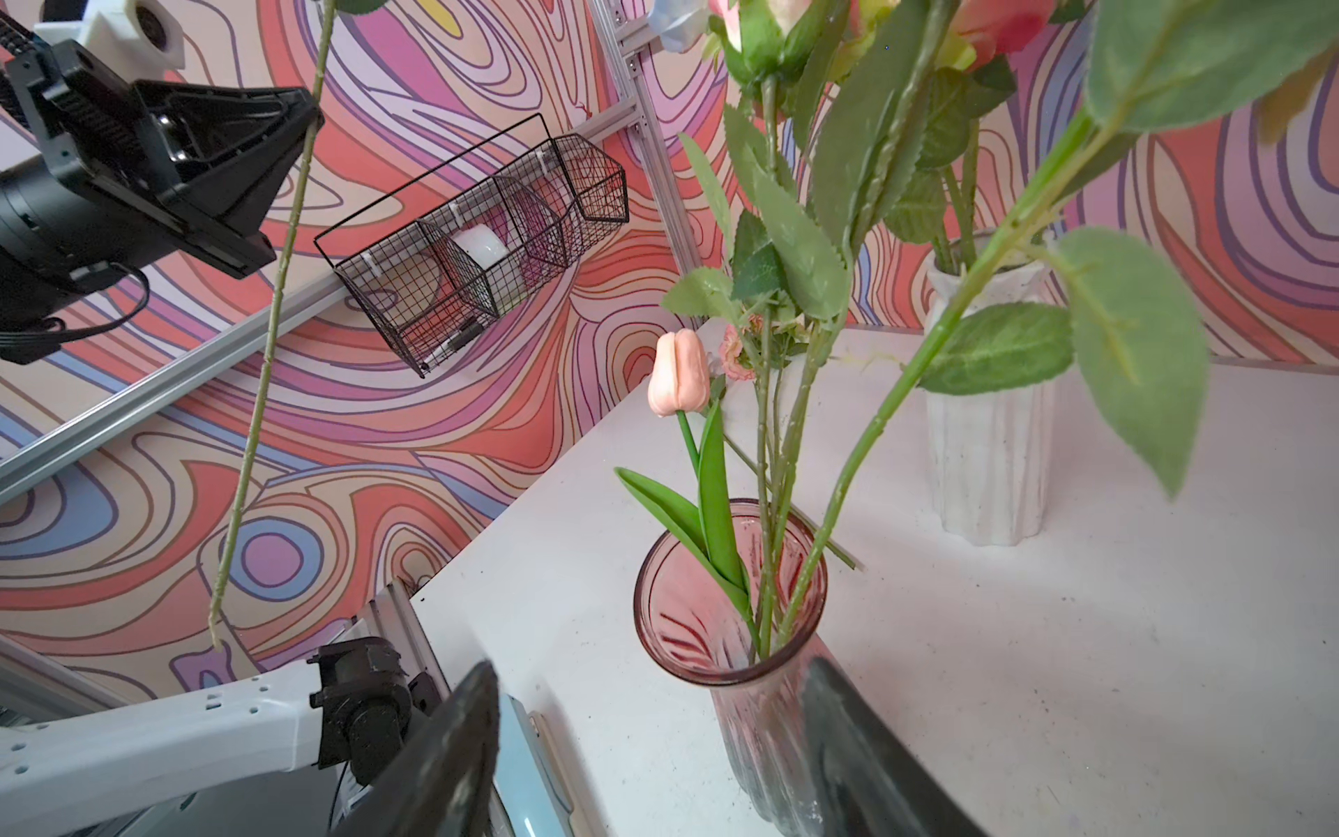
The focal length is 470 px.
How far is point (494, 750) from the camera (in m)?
0.09
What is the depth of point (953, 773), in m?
0.31
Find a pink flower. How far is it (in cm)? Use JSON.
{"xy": [681, 379], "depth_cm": 24.5}
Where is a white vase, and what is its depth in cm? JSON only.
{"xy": [987, 431], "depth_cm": 33.7}
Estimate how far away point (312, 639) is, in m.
0.67
